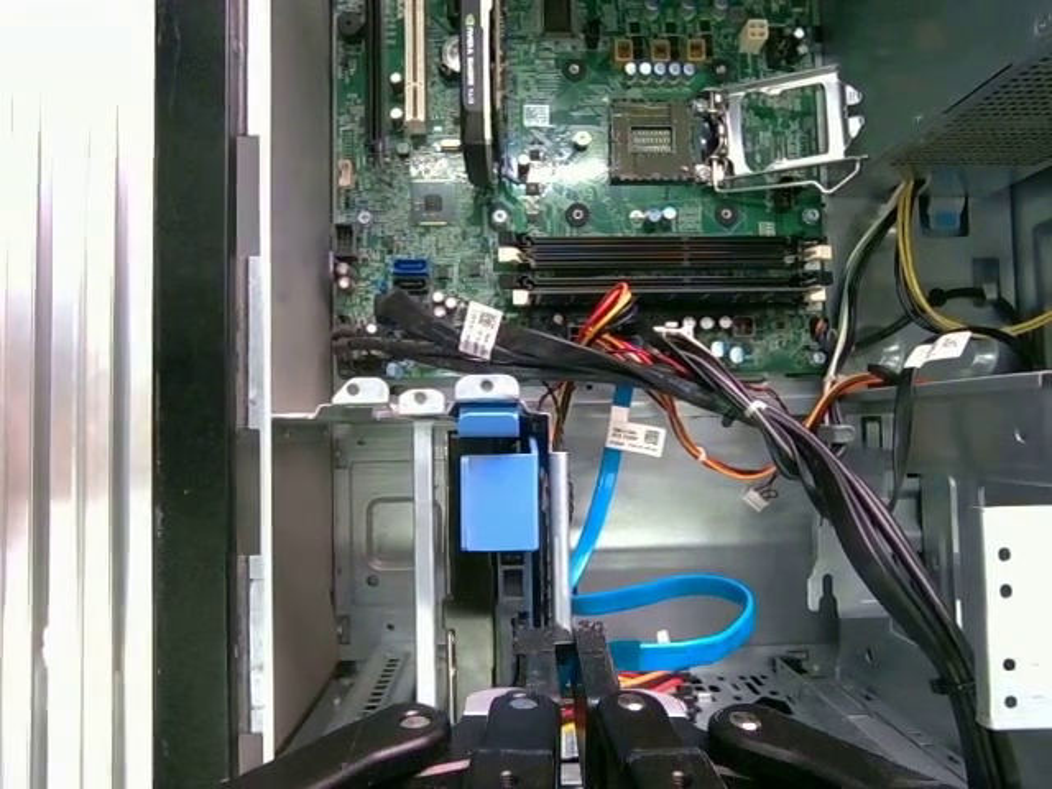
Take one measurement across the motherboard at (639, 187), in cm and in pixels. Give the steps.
Actual span ~ 23.6 cm
Opposite edges: (334, 187), (812, 187)
Span in the image = 812 - 334 = 478 px
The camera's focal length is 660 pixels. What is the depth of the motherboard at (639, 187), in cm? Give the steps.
Depth = focal length * actual span / span in the image = 660 * 23.6 / 478 = 32.6 cm
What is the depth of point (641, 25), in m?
0.328
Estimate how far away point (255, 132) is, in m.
0.169
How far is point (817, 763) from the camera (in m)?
0.094
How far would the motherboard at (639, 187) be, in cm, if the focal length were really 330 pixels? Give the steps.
Depth = focal length * actual span / span in the image = 330 * 23.6 / 478 = 16.3 cm
